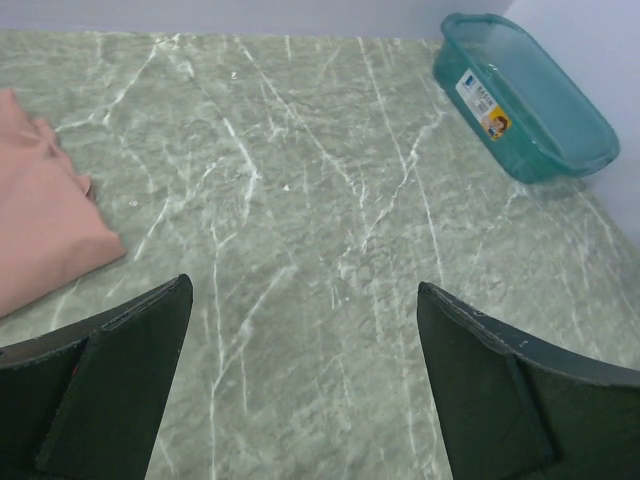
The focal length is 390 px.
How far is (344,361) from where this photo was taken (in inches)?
16.31

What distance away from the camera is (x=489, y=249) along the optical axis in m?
0.569

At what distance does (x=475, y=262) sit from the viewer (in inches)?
21.51

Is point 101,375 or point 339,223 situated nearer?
point 101,375

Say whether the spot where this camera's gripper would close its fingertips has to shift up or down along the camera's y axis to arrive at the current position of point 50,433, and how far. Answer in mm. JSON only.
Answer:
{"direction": "down", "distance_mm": 18}

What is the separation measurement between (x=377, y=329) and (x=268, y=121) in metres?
0.313

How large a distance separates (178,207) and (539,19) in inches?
31.58

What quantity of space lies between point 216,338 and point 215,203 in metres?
0.156

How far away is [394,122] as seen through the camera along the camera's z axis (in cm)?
63.2

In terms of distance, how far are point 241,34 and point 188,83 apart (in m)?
0.150

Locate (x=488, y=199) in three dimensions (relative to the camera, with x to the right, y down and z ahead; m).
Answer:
(0.271, -0.069, 0.623)

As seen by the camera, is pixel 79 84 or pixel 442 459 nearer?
pixel 442 459

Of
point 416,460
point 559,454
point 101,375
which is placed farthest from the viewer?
point 416,460

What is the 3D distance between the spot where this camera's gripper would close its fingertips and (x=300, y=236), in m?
0.321

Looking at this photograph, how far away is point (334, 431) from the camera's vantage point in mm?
377

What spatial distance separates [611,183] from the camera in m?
0.730

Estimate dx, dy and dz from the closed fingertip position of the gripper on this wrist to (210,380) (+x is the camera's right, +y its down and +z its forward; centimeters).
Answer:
(-9.4, 11.0, 21.2)

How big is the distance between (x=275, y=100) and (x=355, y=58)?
208 mm

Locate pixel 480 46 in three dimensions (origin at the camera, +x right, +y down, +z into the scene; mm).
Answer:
(348, -421, 833)

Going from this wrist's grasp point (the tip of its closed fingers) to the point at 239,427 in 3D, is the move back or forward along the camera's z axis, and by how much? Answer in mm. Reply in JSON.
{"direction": "forward", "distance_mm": 202}

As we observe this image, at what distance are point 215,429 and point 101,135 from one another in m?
0.342

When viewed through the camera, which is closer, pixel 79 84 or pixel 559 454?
pixel 559 454

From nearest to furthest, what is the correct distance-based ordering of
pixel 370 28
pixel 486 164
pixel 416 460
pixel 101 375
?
pixel 101 375 → pixel 416 460 → pixel 486 164 → pixel 370 28

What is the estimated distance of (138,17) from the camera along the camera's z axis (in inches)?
20.56

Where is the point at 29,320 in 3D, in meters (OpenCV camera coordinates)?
(-0.250, 0.067, 0.335)

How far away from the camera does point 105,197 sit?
0.410 m

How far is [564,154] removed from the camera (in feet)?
2.509
